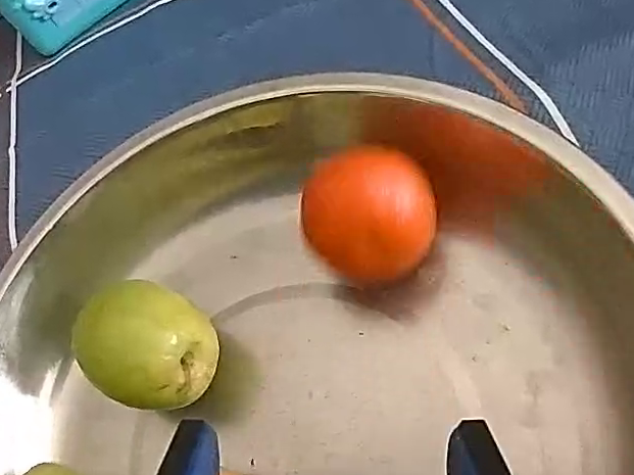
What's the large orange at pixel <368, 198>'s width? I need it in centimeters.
Approximately 3.9 cm
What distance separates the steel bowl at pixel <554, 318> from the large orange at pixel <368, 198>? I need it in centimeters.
Approximately 6.5 cm
